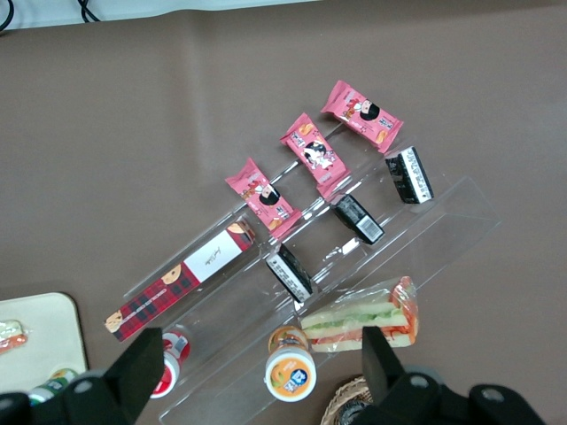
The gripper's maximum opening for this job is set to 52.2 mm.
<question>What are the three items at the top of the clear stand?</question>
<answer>They are small snack packets in pink wrappers.</answer>
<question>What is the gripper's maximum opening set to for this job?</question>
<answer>The gripper's maximum opening is set to 52.2 mm.</answer>
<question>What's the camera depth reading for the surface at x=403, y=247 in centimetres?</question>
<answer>59.5</answer>
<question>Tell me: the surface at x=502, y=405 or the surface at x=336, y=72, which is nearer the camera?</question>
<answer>surface at x=502, y=405</answer>
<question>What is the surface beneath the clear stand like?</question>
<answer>A plain grey-brown surface</answer>
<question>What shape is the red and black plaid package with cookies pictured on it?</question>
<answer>A long rectangular box</answer>
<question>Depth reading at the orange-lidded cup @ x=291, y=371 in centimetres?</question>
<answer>36.2</answer>
